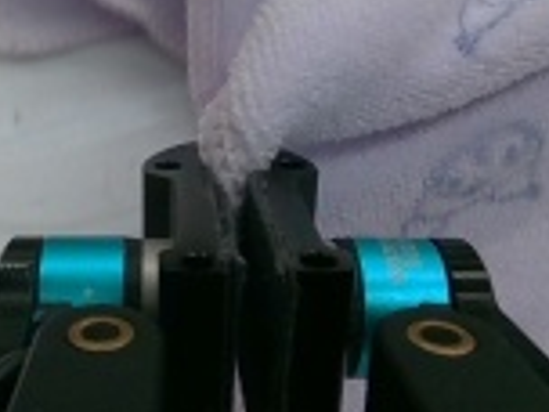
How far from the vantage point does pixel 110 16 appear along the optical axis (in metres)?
0.167

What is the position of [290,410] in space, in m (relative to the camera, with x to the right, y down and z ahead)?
(0.001, 0.021, 0.082)

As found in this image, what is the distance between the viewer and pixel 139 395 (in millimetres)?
63

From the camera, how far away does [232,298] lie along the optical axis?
0.267ft

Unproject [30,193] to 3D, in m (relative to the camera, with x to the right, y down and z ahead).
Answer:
(-0.045, -0.002, 0.139)

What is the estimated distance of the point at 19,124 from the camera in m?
0.148

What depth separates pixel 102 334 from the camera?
7.1cm

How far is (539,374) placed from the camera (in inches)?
3.05

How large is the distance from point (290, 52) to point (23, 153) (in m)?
0.064

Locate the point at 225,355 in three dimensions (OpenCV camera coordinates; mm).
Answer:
(-5, 15, 82)

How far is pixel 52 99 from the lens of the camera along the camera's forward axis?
153mm

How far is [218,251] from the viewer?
82 millimetres

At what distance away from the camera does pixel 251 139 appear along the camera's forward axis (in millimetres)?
100

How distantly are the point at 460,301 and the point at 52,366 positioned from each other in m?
0.042
